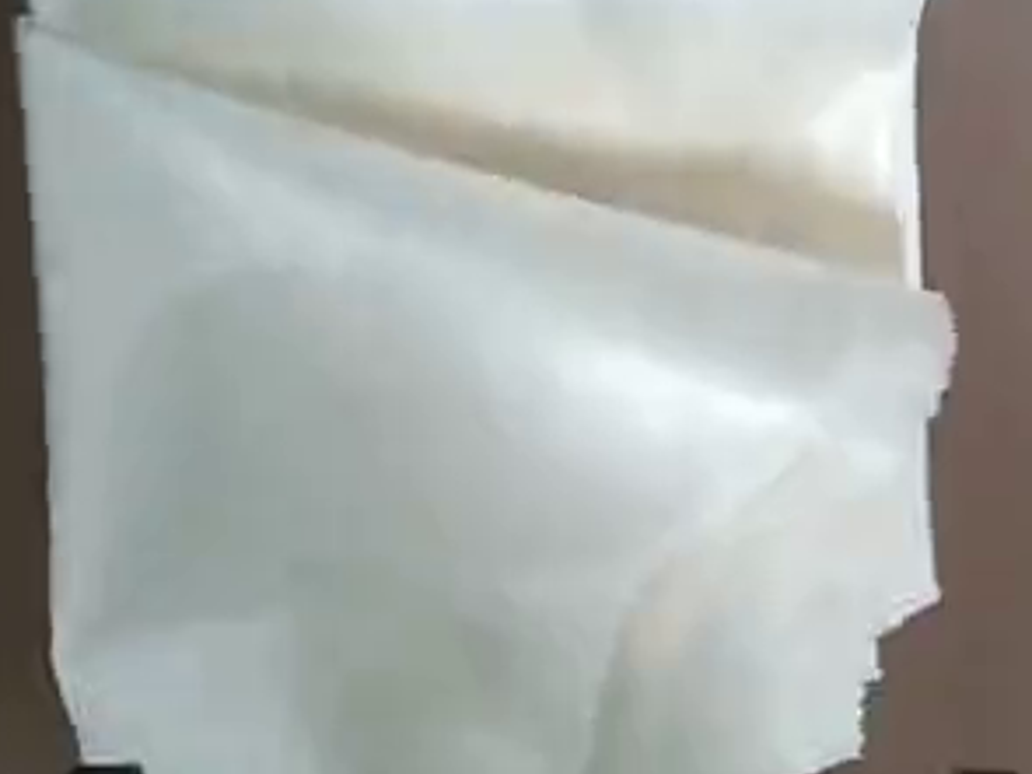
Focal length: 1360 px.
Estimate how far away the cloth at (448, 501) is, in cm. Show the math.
True span ~ 16.2 cm
Opposite edges: (50, 528), (927, 469)
Apparent span = sqrt((927 - 50)**2 + (528 - 469)**2) = 879 px
Depth = focal length * true span / apparent span = 1360 * 16.2 / 879 = 25.1 cm
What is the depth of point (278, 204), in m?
0.217
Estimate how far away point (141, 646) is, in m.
0.230
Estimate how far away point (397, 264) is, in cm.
22.3
